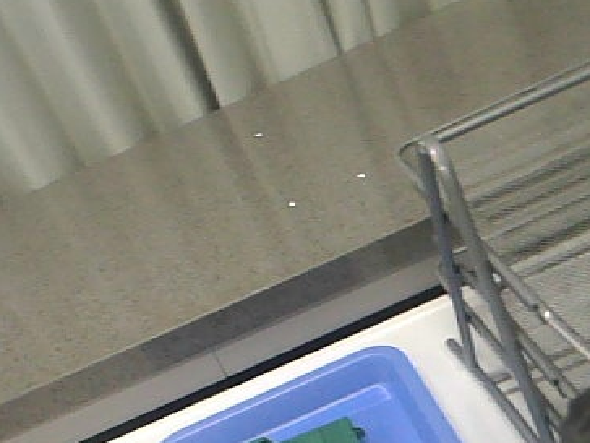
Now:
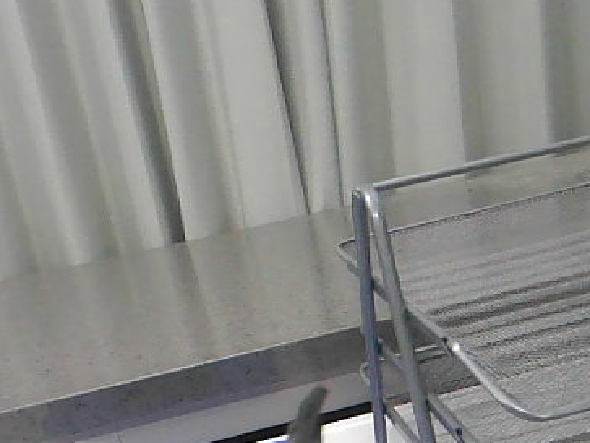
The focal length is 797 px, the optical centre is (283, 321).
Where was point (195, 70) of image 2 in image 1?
out of view
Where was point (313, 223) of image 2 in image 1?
[349, 67]
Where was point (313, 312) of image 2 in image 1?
[376, 203]
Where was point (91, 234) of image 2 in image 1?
[128, 120]
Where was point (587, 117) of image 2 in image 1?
out of view
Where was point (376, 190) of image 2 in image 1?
[440, 142]
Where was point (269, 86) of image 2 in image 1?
out of view
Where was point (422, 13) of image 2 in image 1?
out of view
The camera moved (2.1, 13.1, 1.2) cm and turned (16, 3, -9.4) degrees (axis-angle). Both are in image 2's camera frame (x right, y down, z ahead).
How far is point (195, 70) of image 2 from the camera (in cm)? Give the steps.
Same point in image 1: out of view, so can't triangulate
Depth ≈ 119.2 cm
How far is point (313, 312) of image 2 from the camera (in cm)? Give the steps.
Same point in image 1: (376, 203)
Lens distortion: small
Corrected for the turn = (376, 203) rotated by (-16, -3, 9.4) degrees = (333, 439)
Disparity in y = 439 - 312 = 127 px
Pixels from centre = 439 - 321 = 118 px
Depth = (focal length · move down - pixels from centre · move ahead) / disparity = (797 · 13.1 - 118 · 1.2) / 127 = (10440.7 - 141.6) / 127 = 10299.1 / 127 = 81.1 cm
